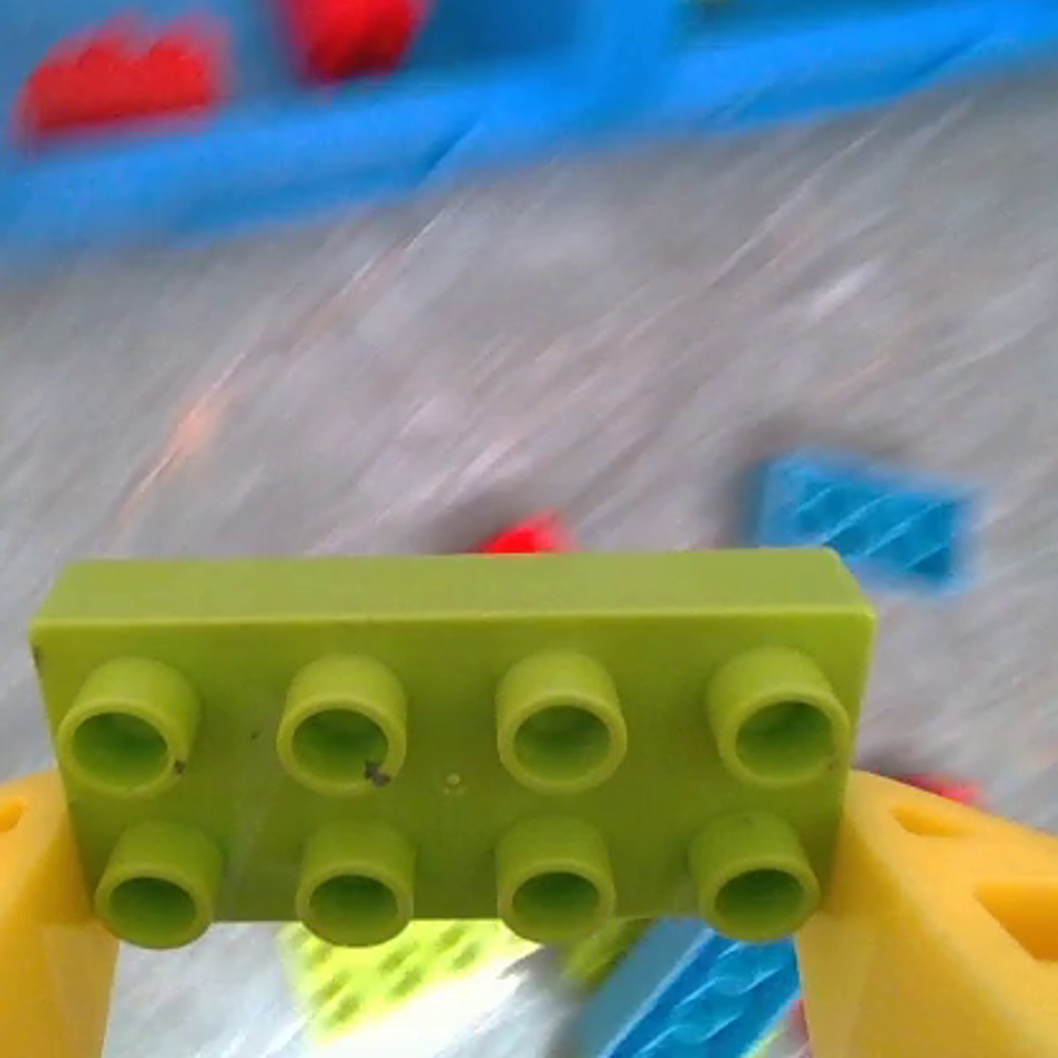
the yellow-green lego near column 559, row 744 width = 1.2 inches
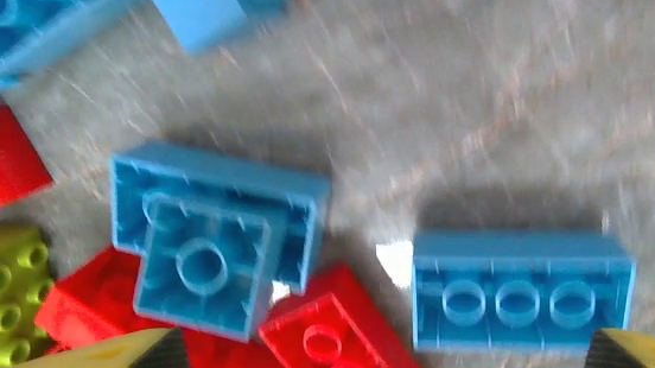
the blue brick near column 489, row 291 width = 1.4 inches
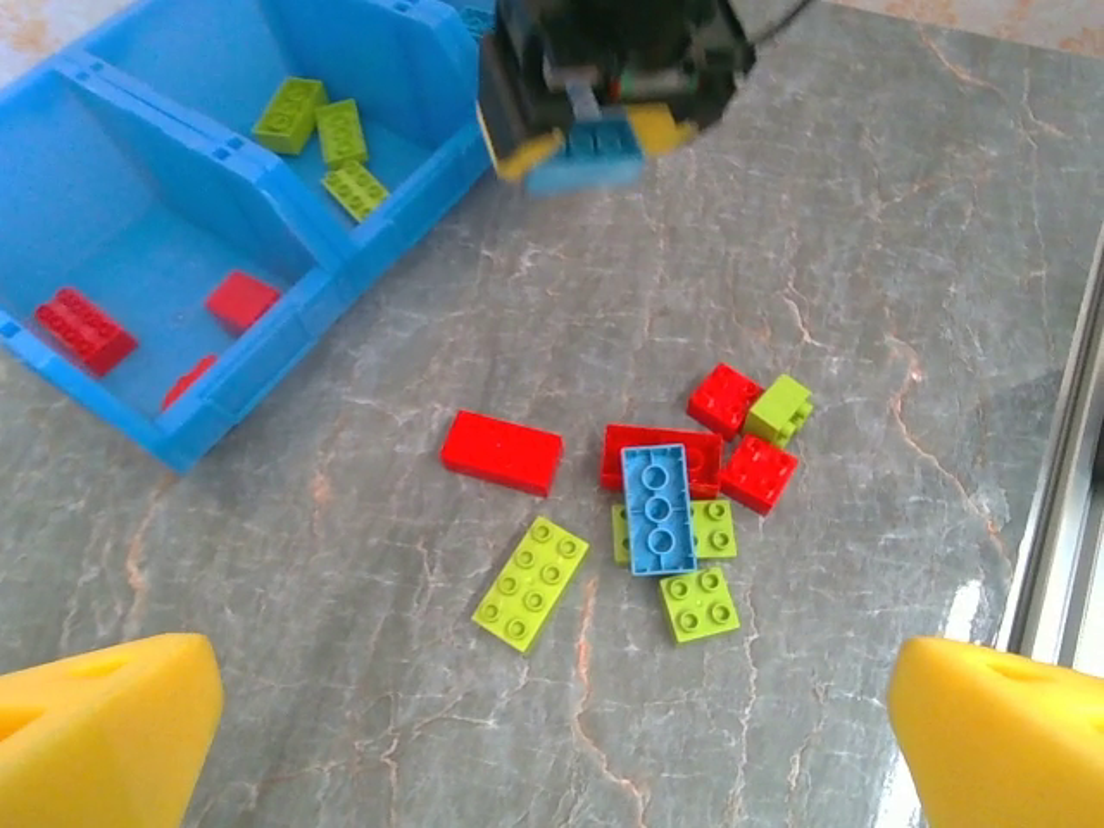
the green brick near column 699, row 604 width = 1.2 inches
